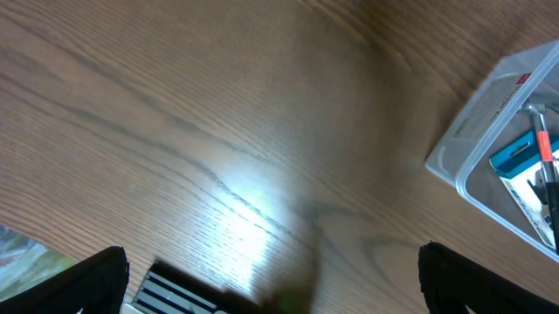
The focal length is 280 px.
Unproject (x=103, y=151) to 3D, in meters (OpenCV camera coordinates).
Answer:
(-0.233, -0.009, 0.369)

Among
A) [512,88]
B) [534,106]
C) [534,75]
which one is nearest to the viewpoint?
[534,75]

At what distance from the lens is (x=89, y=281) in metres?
0.075

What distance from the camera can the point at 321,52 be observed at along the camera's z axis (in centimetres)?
34.2

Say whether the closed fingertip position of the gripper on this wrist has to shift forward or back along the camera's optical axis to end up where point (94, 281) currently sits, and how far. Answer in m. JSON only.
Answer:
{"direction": "back", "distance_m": 0.018}

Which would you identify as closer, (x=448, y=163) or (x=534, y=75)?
(x=534, y=75)

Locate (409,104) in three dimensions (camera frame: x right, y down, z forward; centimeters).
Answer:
(15.8, -6.6, 34.9)

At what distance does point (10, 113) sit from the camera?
0.364m

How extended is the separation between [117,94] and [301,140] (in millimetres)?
240

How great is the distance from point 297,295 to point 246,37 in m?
0.348

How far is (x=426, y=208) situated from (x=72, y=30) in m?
0.500

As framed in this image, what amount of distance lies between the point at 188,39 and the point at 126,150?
0.535 feet

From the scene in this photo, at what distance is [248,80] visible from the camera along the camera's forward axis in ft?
1.147

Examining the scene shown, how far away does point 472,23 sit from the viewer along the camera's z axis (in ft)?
1.087

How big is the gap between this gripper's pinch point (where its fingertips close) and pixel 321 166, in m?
0.276

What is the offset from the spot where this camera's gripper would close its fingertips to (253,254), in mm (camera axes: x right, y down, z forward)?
(-36, 98, 292)

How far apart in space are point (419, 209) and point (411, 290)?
0.118 metres

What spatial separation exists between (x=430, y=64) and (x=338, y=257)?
273 mm

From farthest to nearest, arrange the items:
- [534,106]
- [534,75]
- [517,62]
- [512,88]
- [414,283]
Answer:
[414,283], [534,106], [517,62], [512,88], [534,75]

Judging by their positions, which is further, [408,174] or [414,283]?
[414,283]

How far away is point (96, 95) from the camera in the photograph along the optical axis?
35.7 cm

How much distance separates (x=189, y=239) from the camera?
38.6 cm

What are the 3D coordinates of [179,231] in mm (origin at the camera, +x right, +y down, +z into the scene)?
(-138, 100, 385)

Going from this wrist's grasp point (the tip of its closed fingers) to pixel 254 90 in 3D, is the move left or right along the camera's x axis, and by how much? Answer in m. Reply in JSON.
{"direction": "left", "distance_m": 0.032}

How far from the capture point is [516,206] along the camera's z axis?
0.366 metres

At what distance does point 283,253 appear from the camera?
38.6 cm
